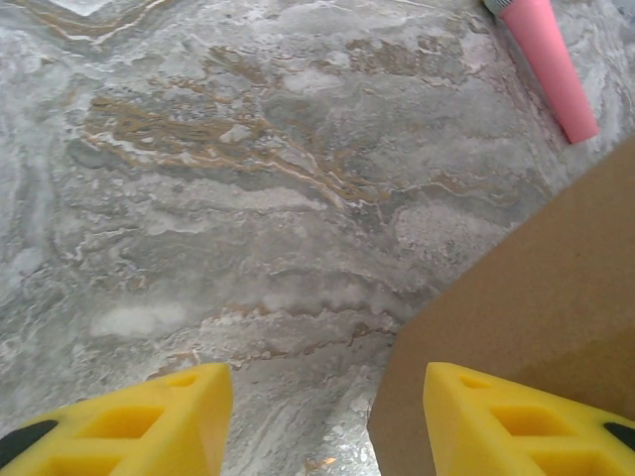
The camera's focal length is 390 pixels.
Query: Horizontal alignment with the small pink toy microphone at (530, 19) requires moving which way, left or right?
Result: right
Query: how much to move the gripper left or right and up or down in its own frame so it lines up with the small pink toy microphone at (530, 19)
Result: 168 millimetres to the right, 98 millimetres up
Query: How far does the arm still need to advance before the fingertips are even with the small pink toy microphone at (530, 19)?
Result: 300 millimetres
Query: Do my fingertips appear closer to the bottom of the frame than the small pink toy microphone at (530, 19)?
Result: yes
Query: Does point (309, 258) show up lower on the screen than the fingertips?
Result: no
